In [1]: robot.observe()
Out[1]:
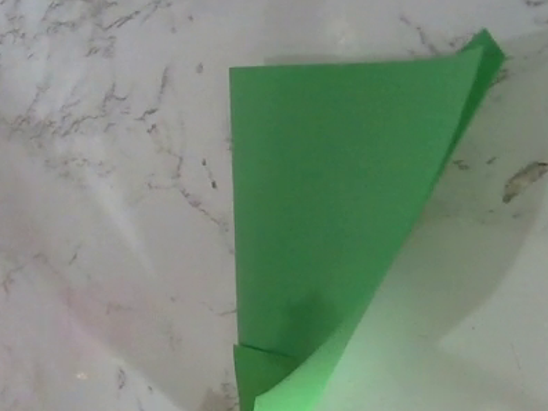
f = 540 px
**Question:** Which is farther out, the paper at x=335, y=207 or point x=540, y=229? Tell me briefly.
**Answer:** I think the paper at x=335, y=207.

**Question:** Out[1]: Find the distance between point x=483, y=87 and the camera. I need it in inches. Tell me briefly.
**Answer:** Depth: 5.5 inches.

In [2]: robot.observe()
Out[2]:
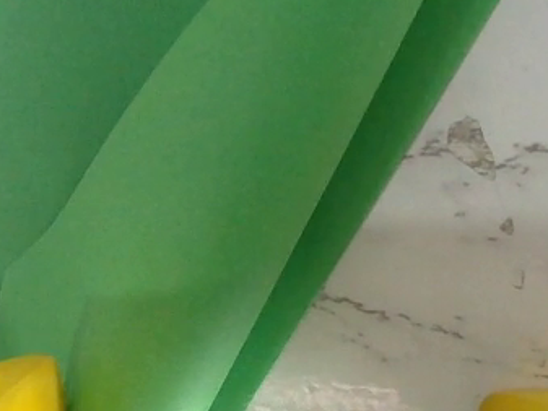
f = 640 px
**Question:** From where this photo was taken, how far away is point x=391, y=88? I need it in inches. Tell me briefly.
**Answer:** The camera is 3.1 inches from point x=391, y=88.

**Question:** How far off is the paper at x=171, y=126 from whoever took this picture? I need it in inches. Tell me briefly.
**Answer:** About 3.3 inches from the camera.

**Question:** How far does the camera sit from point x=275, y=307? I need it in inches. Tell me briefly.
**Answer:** Looks like 3.8 inches.

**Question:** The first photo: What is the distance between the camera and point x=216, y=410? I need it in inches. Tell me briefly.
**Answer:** 9.0 inches.

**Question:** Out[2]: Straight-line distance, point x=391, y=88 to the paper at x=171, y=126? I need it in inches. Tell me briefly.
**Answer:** I get 1.1 inches.

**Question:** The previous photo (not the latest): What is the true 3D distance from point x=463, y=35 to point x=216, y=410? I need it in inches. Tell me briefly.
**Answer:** Best guess: 6.9 inches.

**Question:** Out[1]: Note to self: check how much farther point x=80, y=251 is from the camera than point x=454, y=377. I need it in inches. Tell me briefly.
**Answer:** Estimated 5.5 inches.

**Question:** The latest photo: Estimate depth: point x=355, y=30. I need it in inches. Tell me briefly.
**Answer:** It's 2.8 inches away.

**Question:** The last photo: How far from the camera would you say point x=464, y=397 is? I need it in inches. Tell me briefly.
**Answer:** About 3.6 inches from the camera.

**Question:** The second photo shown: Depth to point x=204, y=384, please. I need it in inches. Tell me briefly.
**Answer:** Close to 3.5 inches.

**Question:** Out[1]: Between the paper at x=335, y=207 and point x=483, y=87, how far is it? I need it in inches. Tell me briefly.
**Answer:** Roughly 2.3 inches.

